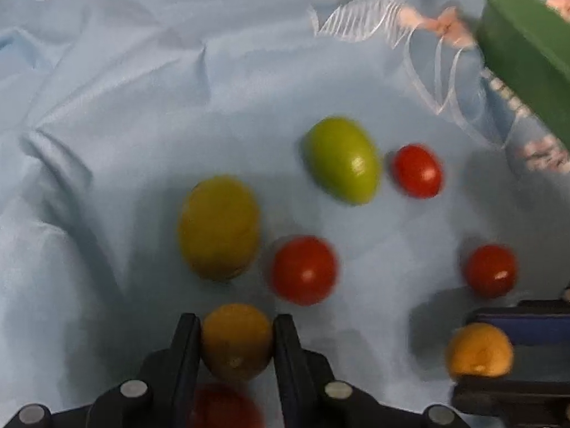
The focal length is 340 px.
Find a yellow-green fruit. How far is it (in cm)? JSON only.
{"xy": [218, 230], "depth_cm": 12.9}
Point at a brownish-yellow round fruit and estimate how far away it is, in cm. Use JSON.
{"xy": [237, 336], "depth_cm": 10.8}
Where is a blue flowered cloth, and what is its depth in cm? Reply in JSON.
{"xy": [104, 62], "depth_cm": 18.0}
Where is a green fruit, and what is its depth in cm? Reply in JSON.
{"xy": [339, 152], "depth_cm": 14.8}
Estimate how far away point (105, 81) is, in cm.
16.6
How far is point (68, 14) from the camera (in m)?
0.245
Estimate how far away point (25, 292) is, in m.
0.125
